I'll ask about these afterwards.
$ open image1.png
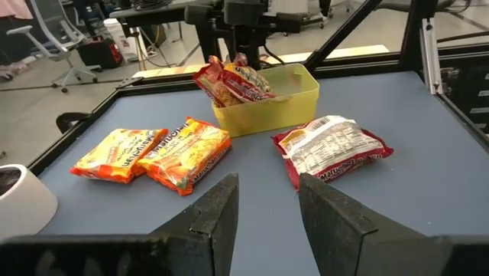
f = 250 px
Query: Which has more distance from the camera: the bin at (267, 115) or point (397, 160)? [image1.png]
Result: bin at (267, 115)
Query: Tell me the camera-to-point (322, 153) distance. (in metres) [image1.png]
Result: 0.33
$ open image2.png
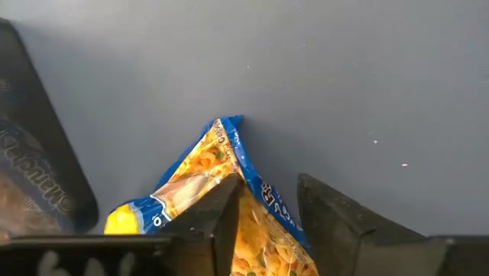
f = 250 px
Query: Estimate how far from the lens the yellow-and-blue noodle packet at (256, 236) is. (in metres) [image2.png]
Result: 0.10
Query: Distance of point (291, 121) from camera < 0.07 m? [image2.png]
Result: no
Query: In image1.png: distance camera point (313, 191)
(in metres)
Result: 0.09
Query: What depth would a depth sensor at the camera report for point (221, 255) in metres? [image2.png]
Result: 0.07
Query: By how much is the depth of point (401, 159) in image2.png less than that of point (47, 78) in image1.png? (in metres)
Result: 3.56
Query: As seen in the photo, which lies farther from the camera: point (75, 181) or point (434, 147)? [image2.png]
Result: point (75, 181)
